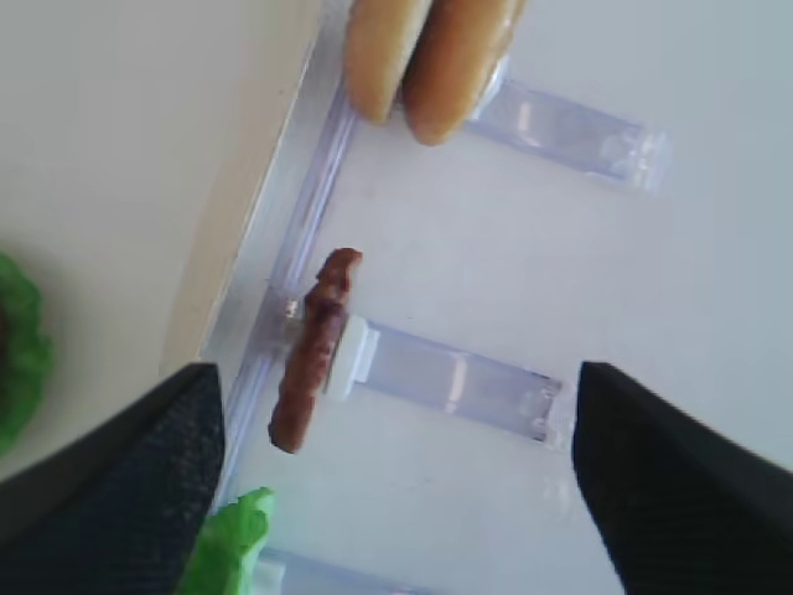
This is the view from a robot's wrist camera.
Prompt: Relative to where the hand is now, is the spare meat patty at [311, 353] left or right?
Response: Left

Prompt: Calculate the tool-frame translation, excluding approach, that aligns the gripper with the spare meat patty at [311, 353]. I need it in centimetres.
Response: 3.2 cm to the left, then 4.1 cm down

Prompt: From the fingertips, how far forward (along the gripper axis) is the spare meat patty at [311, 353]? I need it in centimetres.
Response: 9.4 cm

